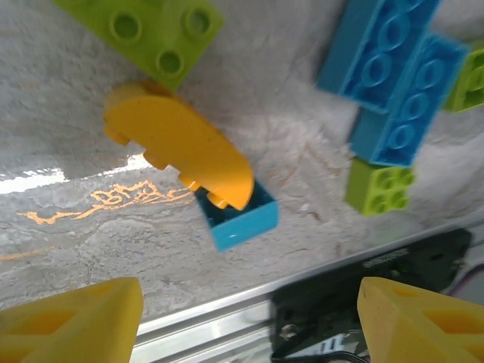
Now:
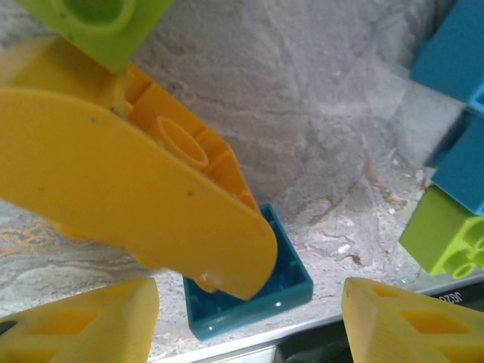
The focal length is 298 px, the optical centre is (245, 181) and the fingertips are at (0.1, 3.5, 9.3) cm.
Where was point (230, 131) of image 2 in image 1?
[222, 125]
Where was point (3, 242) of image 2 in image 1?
[95, 200]
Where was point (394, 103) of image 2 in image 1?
[314, 103]
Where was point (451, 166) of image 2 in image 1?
[357, 139]
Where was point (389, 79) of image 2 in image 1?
[307, 89]
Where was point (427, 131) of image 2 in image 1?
[340, 119]
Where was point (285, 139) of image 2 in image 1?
[253, 129]
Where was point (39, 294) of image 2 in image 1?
[110, 241]
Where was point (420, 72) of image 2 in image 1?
[321, 82]
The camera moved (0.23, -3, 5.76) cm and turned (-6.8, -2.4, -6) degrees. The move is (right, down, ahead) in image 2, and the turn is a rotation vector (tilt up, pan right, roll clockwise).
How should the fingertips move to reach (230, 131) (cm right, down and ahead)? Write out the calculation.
Match in image 1: (222, 125)
Lens distortion: small
Corrected for the turn = (222, 125) rotated by (6.8, 2.4, 6) degrees = (242, 86)
Parallax in y = 86 - 131 = -45 px
Pixels from centre = 86 - 181 = -95 px
Depth = (focal length * move down - pixels from centre * move ahead) / parallax = (298 * (-3) - (-95) * 5.76) / (-45) = (-894 - (-547.2)) / (-45) = -346.8 / (-45) = 7.7 cm
Right of the camera = (x - centre x) * depth / focal length = (230 - 245) * 7.7 / 298 = -0.4 cm
Down from the camera = (y - centre y) * depth / focal length = (131 - 181) * 7.7 / 298 = -1.3 cm
Offset = (right, down, depth) - fingertips = (-0.4, -1.3, 7.7) - (0.1, 3.5, 9.3) = (-0.5, -4.8, -1.6) cm
Between the fingers? no
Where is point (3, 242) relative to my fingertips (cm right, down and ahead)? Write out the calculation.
Match in image 1: (95, 200)
Lens distortion: small
Corrected for the turn = (95, 200) rotated by (6.8, 2.4, 6) degrees = (111, 150)
Parallax in x = 111 - 3 = 108 px
Pixels from centre = 111 - 245 = -134 px
Depth = (focal length * move right - pixels from centre * move ahead) / parallax = (298 * 0.23 - (-134) * 5.76) / 108 = (68.54 - (-771.84)) / 108 = 840.38 / 108 = 7.8 cm
Right of the camera = (x - centre x) * depth / focal length = (3 - 245) * 7.8 / 298 = -6.3 cm
Down from the camera = (y - centre y) * depth / focal length = (242 - 181) * 7.8 / 298 = 1.6 cm
Offset = (right, down, depth) - fingertips = (-6.3, 1.6, 7.8) - (0.1, 3.5, 9.3) = (-6.4, -1.9, -1.5) cm
Between the fingers? no
